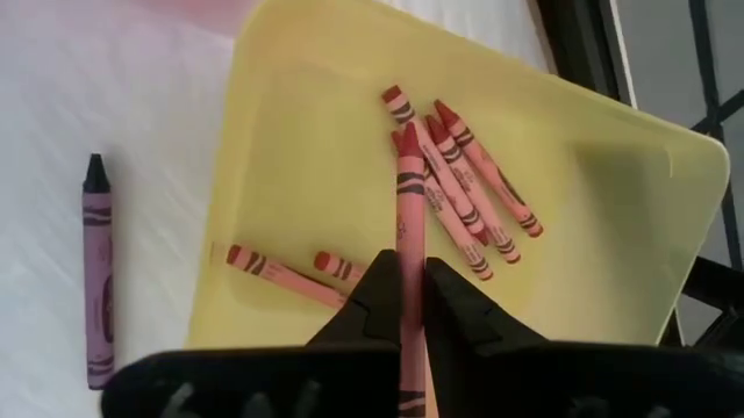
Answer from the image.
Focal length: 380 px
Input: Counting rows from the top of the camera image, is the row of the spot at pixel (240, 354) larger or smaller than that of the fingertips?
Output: Larger
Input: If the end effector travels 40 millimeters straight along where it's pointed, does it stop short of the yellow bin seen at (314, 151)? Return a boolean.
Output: True
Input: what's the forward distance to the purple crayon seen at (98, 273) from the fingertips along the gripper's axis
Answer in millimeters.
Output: 18
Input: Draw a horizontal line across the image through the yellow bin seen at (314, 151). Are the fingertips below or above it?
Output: Below
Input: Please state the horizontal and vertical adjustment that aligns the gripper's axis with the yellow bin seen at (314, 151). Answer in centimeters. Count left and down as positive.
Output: 3.5, -2.4
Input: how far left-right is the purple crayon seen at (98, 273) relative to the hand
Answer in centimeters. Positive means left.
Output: 10.7
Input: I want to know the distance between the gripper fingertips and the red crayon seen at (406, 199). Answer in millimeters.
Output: 22
